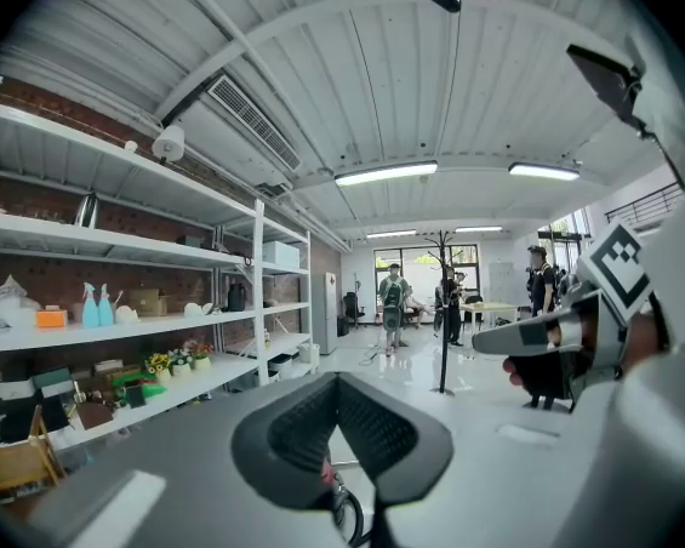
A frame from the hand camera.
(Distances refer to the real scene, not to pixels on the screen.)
The spot at pixel (504, 255) and the spot at pixel (210, 358) are 724 cm apart.
Going straight from the spot at pixel (284, 207) to the spot at pixel (480, 213) covers 402 cm.
In this photo, of the spot at pixel (284, 207) and the spot at pixel (504, 255), the more distant one is the spot at pixel (504, 255).
The spot at pixel (199, 278) and the spot at pixel (210, 358) differ in depth, and the closer of them is the spot at pixel (210, 358).
Between the spot at pixel (175, 227) and the spot at pixel (372, 209), the one that lies farther from the camera is the spot at pixel (372, 209).
Seen from the camera, the spot at pixel (480, 213) lies at a depth of 346 cm.
The spot at pixel (199, 278) and the spot at pixel (175, 227) sit about 52 cm from each other.
